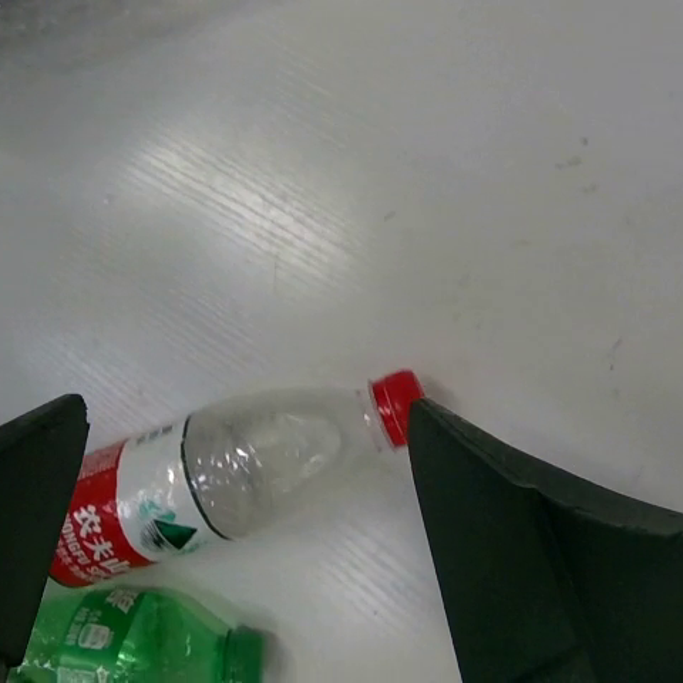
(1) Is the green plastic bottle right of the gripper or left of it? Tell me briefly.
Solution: My answer: left.
